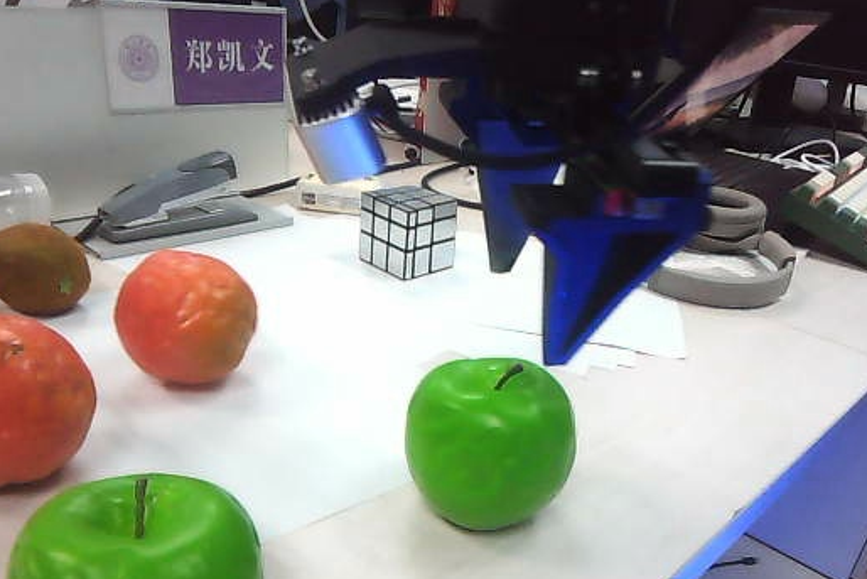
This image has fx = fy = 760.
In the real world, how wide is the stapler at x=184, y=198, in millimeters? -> 51
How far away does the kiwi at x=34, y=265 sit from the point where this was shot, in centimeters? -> 48.5
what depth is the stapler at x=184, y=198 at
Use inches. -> 25.5
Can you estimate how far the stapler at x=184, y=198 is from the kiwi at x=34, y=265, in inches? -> 7.3
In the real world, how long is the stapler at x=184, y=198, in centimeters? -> 11.1
